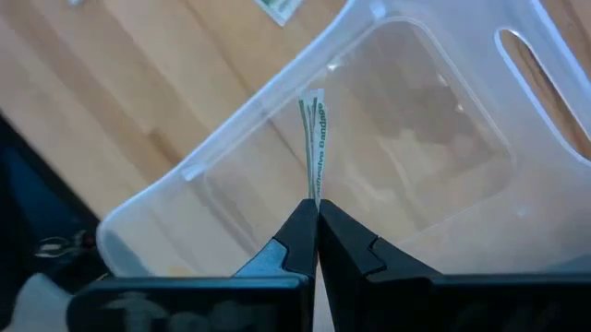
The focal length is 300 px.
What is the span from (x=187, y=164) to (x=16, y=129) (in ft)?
0.512

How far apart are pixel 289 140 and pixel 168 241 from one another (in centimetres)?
14.0

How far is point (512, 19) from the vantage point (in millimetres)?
141

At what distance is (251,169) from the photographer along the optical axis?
0.668ft

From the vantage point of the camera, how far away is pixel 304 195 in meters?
0.202

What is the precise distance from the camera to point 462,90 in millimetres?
157

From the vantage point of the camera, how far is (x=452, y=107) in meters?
0.161

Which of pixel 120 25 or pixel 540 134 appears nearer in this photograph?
pixel 540 134

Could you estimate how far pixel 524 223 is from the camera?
0.567 feet

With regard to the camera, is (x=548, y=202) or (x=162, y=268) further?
(x=162, y=268)

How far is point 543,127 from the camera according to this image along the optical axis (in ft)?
0.507

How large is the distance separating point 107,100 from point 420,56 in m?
0.206

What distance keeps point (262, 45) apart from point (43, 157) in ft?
0.698

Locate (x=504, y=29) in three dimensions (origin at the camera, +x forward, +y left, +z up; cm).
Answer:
(14.4, -10.1, 6.5)

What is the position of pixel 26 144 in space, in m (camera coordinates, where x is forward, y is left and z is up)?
(0.247, 0.222, 0.016)

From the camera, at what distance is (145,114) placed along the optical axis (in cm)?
20.9

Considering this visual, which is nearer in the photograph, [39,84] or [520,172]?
[520,172]

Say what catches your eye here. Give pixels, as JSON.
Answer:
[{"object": "strip", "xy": [315, 188]}]
